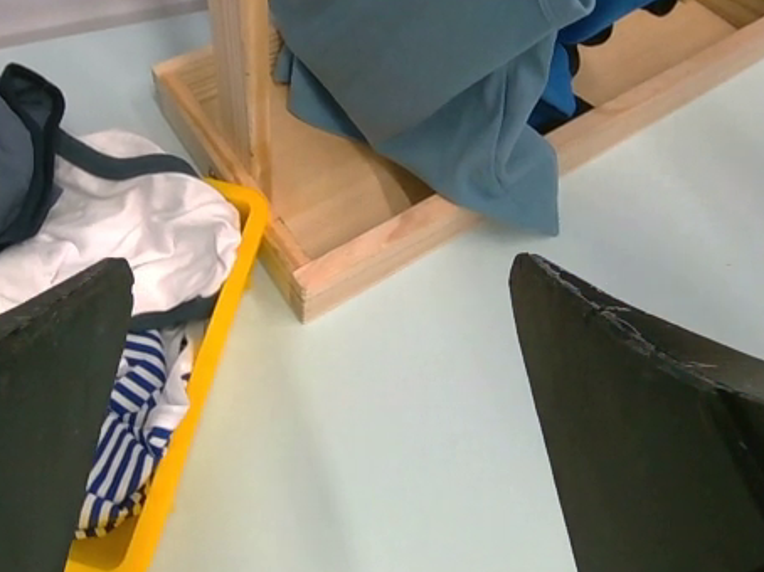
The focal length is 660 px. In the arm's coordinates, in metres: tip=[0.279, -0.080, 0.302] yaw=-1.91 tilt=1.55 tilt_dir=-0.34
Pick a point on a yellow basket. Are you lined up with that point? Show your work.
Yellow basket: pixel (110, 564)
Spot straight below the gripper: (305, 538)
Offset right in the picture ≈ -0.095 m
Offset up in the picture ≈ -0.023 m
Picture right, in the arm's axes = (cos(yaw), sin(yaw)) = (cos(-1.91), sin(-1.91)) = (-0.333, -0.943)
Picture up, in the arm's axes = (-sin(yaw), cos(yaw)) = (0.943, -0.333)
Move = offset right · picture right + offset up · picture up = -0.095 · (-0.333, -0.943) + (-0.023) · (0.943, -0.333) = (0.010, 0.097) m
New position = tip + move = (0.279, -0.080) + (0.010, 0.097) = (0.289, 0.017) m
Length of the move = √(0.010² + 0.097²) = 0.098 m
Lined up (within 0.02 m)? 0.098 ≥ 0.02, so no
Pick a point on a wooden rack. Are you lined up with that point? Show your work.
Wooden rack: pixel (352, 216)
Spot straight below the gripper: (305, 538)
Offset right in the picture ≈ 0.033 m
Offset up in the picture ≈ 0.224 m
Picture right, in the arm's axes = (cos(yaw), sin(yaw)) = (cos(-1.91), sin(-1.91)) = (-0.333, -0.943)
Picture up, in the arm's axes = (-sin(yaw), cos(yaw)) = (0.943, -0.333)
Move = offset right · picture right + offset up · picture up = 0.033 · (-0.333, -0.943) + 0.224 · (0.943, -0.333) = (0.200, -0.106) m
New position = tip + move = (0.279, -0.080) + (0.200, -0.106) = (0.479, -0.186) m
Length of the move = √(0.200² + (-0.106)²) = 0.226 m
Lined up (within 0.02 m)? 0.226 ≥ 0.02, so no
